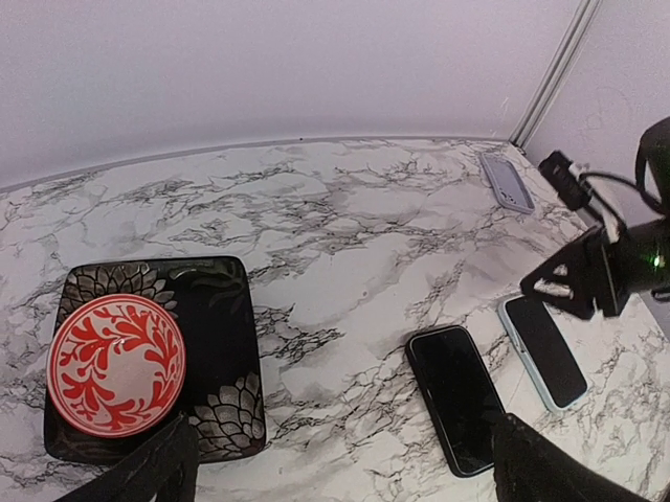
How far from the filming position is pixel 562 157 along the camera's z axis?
10.05 inches

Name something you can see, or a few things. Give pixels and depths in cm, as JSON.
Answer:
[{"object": "black tray", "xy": [225, 315], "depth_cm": 31.3}, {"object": "empty lavender case", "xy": [508, 183], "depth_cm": 59.3}, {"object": "red-patterned dish", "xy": [116, 362], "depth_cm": 24.7}]

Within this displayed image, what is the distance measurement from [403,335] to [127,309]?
0.262m

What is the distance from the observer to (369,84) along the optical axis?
52.8 centimetres

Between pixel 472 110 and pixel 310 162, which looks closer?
pixel 310 162

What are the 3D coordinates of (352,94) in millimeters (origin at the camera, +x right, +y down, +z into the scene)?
(17, -267, 536)

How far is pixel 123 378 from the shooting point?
242 mm

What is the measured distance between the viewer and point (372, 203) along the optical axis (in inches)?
18.61

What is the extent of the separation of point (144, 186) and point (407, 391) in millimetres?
401

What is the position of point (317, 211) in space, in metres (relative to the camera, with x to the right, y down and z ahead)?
(-0.030, -0.058, 0.440)

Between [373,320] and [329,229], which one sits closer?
[373,320]

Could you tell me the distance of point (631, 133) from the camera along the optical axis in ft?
1.664

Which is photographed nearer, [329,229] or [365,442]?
[365,442]

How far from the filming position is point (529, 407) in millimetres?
322

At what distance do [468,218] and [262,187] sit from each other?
298 millimetres

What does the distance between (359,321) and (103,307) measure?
0.241m

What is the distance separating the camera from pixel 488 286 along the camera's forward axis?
42.2 cm

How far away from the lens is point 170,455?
0.076 metres
